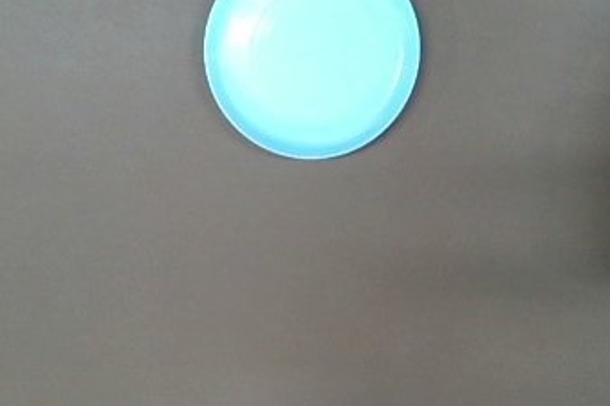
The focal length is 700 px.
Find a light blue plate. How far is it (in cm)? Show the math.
Position in the image: (311, 33)
Opposite edges: (204, 48), (419, 48)
Span in pixels = 419 − 204 = 215 px
True span ≈ 18.5 cm
Distance = focal length × true span ÷ span in pixels = 700 × 18.5 ÷ 215 = 60.2 cm
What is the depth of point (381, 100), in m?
0.612
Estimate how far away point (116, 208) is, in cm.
65.2
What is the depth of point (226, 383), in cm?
67.3
